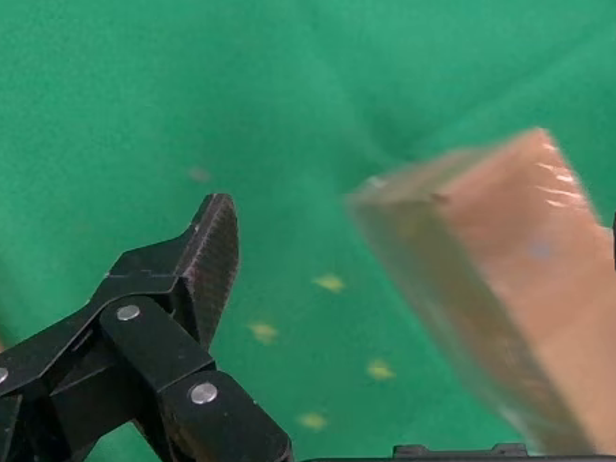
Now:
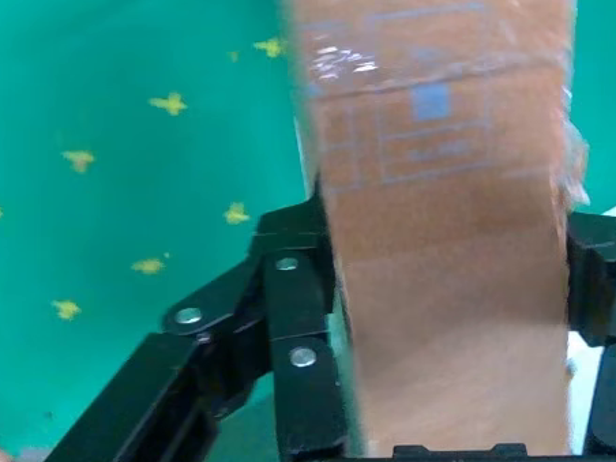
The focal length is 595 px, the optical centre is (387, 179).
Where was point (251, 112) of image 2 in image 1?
[386, 284]
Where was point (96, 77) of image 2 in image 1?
[277, 265]
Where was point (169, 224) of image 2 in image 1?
[324, 382]
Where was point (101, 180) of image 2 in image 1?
[275, 347]
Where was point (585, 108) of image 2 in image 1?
out of view
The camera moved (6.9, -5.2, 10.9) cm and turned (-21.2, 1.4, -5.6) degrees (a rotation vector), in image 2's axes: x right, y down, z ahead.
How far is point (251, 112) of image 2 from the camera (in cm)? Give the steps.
In image 1: (386, 284)
Lens distortion: small
Without the rotation = (386, 284) rotated by (21.2, -1.4, 5.6) degrees = (372, 60)
Shift in x = 372 - 251 = 121 px
Pixels from centre = 372 - 387 = -15 px
Depth = (focal length * move right - pixels from centre * move ahead) / shift = (595 * 6.9 - (-15) * 10.9) / 121 = (4105.5 - (-163.5)) / 121 = 4269 / 121 = 35.3 cm
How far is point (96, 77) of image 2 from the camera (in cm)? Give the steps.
In image 1: (277, 265)
Lens distortion: small
Without the rotation = (277, 265) rotated by (21.2, -1.4, 5.6) degrees = (262, 30)
Shift in x = 262 - 96 = 166 px
Pixels from centre = 262 - 387 = -125 px
Depth = (focal length * move right - pixels from centre * move ahead) / shift = (595 * 6.9 - (-125) * 10.9) / 166 = (4105.5 - (-1362.5)) / 166 = 5468 / 166 = 32.9 cm
